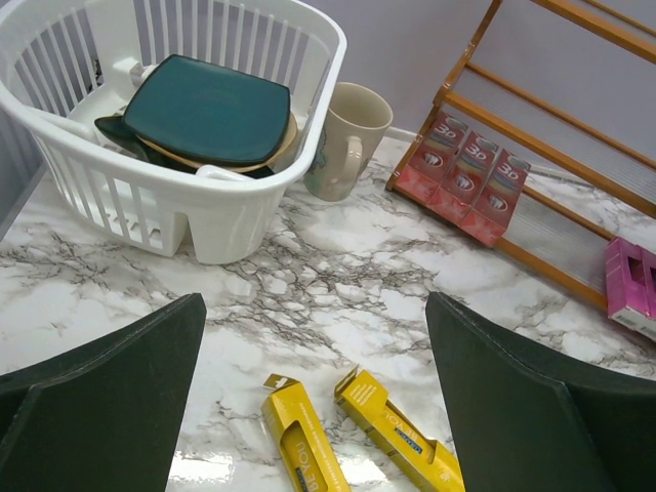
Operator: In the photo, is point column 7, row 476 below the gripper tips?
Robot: yes
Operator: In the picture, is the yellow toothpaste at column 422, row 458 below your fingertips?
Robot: yes
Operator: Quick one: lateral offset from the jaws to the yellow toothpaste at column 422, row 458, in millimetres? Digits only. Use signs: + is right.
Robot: 92
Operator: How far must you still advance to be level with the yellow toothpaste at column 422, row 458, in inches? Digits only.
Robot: 0.3
